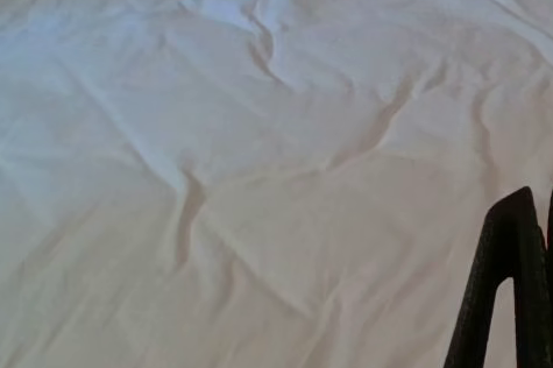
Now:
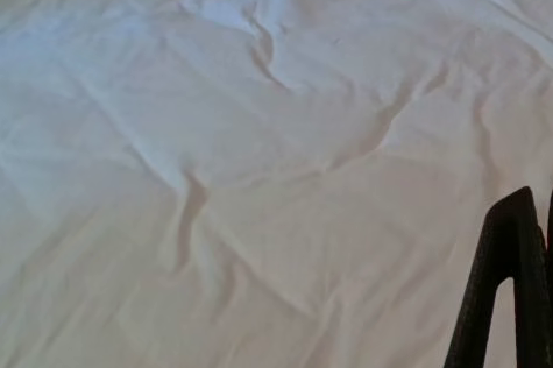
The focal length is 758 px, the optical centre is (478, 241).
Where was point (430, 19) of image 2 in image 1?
[429, 16]
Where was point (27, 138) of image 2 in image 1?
[26, 136]
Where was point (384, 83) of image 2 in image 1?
[384, 81]
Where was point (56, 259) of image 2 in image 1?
[55, 258]
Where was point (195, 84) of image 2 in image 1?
[194, 82]
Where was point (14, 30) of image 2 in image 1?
[13, 29]
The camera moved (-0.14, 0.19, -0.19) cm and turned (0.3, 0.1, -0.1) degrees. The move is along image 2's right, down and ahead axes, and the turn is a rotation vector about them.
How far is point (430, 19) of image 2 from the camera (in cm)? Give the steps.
Match in image 1: (429, 16)
Lens distortion: small
Corrected for the turn = (429, 16) rotated by (-0.3, -0.1, 0.1) degrees = (428, 20)
Parallax in x = 428 - 430 = -2 px, too small to triangulate
Depth ≈ 88.4 cm
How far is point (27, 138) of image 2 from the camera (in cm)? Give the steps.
Match in image 1: (26, 136)
Lens distortion: too large to triangulate
Depth ≈ 72.0 cm
